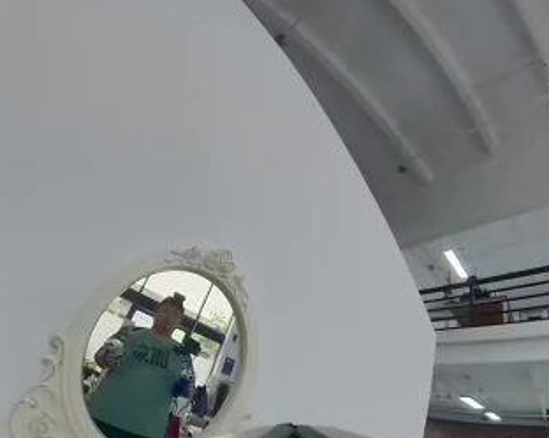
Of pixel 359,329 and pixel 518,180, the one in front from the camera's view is pixel 359,329.
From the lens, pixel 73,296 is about 0.60 m away.
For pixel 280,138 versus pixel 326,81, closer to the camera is pixel 280,138.
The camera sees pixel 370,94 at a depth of 4.83 m.
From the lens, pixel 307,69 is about 4.92 m away.
